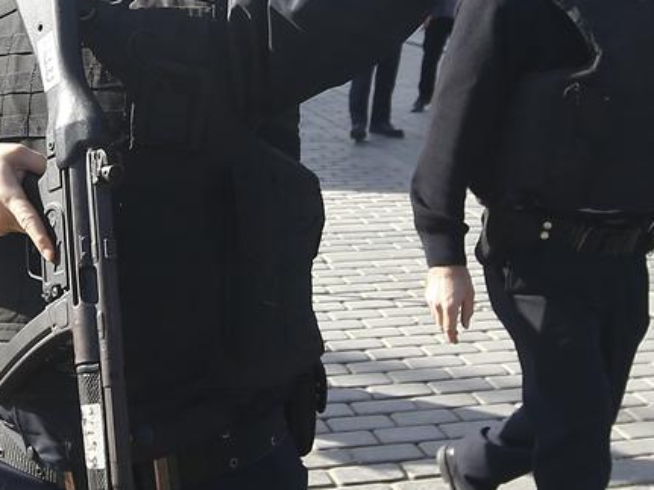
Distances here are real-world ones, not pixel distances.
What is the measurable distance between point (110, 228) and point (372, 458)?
3.29 meters

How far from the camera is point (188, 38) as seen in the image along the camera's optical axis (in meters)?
1.95

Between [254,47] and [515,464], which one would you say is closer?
[254,47]

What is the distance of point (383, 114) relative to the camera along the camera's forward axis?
12.3 m

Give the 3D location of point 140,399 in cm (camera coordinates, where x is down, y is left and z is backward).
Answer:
(23, 28, -202)

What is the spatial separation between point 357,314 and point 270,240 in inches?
189

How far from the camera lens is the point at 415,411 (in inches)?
215

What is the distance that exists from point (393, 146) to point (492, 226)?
8507 millimetres

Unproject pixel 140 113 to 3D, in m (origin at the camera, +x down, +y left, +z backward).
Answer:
(-0.19, 0.27, -1.93)

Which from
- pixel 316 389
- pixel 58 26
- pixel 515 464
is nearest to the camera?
pixel 58 26

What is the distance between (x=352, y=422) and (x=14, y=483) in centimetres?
327

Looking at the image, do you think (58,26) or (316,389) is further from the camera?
(316,389)

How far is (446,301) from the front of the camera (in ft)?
11.5

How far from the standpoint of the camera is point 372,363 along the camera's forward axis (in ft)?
19.9

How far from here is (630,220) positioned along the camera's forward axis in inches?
135

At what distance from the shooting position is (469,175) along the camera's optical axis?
3.48 m

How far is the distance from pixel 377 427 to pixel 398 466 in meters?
0.39

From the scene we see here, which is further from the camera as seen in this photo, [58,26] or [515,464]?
[515,464]

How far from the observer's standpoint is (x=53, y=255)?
1.84 metres

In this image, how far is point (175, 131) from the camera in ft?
6.40

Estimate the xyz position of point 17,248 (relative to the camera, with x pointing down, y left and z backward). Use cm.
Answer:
(1, 48, -209)

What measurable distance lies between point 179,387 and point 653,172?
1761mm

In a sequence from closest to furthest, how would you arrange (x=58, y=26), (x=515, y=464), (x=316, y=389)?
(x=58, y=26) → (x=316, y=389) → (x=515, y=464)
